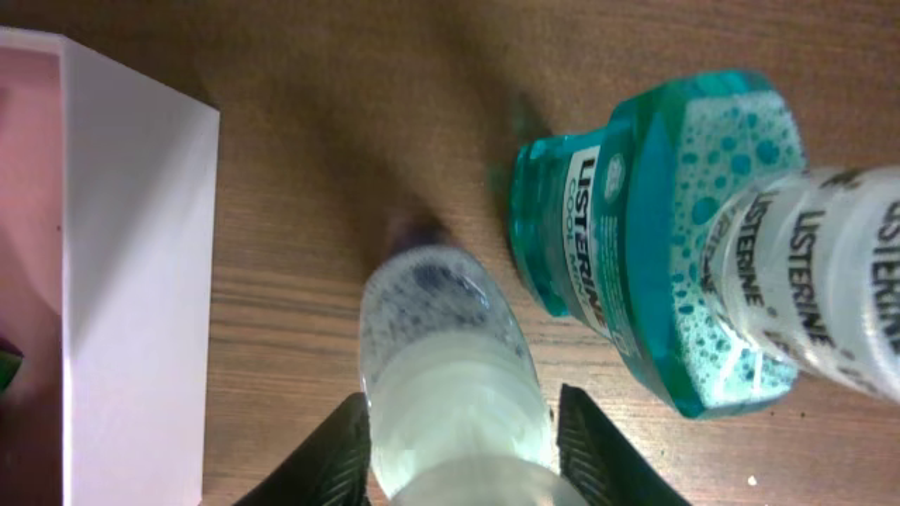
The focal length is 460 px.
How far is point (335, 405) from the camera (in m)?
0.22
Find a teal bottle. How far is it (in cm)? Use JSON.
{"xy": [623, 187], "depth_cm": 10.0}
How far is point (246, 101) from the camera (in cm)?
20.5
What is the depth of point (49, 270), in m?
0.20
